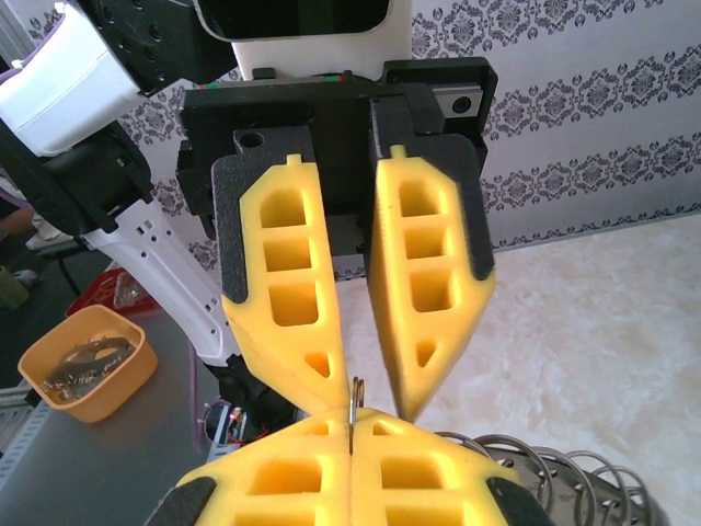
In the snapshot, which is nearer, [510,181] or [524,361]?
[524,361]

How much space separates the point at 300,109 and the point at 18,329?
3118 millimetres

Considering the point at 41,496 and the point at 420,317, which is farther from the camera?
the point at 41,496

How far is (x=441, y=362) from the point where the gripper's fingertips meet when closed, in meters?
0.03

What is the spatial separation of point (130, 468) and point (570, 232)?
80.7 centimetres

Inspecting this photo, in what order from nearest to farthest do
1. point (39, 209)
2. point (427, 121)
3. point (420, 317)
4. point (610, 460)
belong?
point (420, 317) → point (427, 121) → point (39, 209) → point (610, 460)

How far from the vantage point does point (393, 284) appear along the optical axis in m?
0.10

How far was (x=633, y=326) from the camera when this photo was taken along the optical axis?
550 millimetres

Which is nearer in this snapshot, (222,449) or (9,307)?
(222,449)

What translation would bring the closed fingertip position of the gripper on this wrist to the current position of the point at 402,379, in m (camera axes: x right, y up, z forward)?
(0.011, 0.010, 0.006)

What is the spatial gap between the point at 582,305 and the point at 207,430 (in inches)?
21.79

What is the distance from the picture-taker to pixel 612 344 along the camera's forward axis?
53.7cm

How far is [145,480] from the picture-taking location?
570 millimetres

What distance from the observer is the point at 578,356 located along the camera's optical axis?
1.766 ft

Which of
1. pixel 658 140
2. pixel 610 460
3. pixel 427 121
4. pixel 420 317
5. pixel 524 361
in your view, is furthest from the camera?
pixel 658 140

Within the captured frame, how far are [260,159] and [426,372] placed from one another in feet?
0.22

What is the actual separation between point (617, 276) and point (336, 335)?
0.65 meters

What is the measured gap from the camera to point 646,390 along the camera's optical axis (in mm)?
482

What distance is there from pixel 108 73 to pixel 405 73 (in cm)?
19.8

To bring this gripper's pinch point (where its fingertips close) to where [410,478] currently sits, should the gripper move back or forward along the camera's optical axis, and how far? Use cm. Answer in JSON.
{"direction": "back", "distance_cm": 2.1}

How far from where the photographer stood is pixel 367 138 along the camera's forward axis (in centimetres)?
13.3

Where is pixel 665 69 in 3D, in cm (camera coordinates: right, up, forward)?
(44.6, 28.1, 60.4)

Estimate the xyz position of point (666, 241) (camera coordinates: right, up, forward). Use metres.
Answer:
(0.476, 0.039, 0.642)

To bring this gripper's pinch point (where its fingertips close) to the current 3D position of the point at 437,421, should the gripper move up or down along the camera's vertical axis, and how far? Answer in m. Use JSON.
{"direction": "down", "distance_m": 0.152}

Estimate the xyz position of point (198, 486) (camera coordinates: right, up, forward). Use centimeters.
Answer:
(-2.2, -3.2, 6.2)

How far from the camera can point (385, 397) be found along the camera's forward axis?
1.869ft

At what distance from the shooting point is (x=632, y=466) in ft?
1.41
